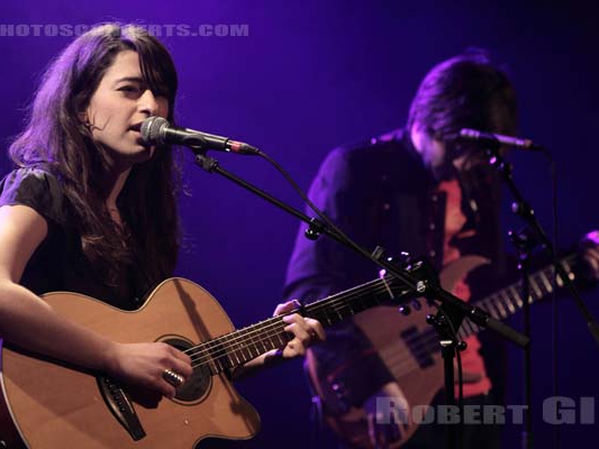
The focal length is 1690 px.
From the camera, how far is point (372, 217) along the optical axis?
28.8 feet

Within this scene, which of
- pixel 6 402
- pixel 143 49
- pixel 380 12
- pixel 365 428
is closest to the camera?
pixel 6 402

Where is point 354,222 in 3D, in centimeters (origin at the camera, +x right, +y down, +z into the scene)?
(28, -1, 864)

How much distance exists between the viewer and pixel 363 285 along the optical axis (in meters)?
6.07

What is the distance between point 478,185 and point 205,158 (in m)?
4.42

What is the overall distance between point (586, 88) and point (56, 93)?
5098 millimetres

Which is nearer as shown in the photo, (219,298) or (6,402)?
(6,402)

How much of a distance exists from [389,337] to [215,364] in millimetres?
2934

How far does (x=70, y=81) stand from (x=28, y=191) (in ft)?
2.62

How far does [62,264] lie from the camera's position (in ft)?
17.9

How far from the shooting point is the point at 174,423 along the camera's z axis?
532cm

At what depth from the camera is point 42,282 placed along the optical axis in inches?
213

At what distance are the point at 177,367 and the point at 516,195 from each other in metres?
1.93

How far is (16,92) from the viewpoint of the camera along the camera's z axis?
8.50 metres

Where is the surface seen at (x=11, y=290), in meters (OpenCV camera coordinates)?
(-0.83, 0.19, 4.87)

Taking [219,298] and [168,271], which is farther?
[219,298]

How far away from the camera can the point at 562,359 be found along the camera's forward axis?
33.2 ft

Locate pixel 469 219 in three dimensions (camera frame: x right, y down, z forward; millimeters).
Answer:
(910, -27, 9049)

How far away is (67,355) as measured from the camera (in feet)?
16.3

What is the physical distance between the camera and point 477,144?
7838mm

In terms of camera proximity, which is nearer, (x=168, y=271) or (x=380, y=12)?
(x=168, y=271)

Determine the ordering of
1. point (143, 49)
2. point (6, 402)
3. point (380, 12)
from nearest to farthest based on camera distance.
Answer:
point (6, 402) < point (143, 49) < point (380, 12)

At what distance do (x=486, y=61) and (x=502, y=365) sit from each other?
5.56 ft
